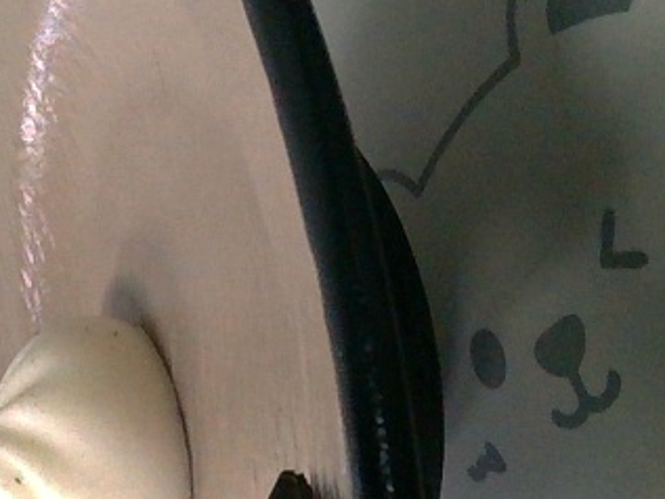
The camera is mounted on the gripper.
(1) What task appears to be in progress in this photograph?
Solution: A pale, bun-like item appears to be being placed on or picked up from a dark-rimmed, beige-surfaced dish or pan.
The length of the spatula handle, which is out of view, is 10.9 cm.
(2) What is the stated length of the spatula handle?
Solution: 10.9 cm
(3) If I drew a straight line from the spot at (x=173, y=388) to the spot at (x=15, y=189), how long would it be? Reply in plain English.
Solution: Between the spot at (x=173, y=388) and the spot at (x=15, y=189), the distance is 3.7 inches.
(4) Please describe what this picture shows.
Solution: The picture shows a pale, rounded, bun-like item on a shiny beige surface with a black curved rim, beside a grey surface printed with cartoon animal features.
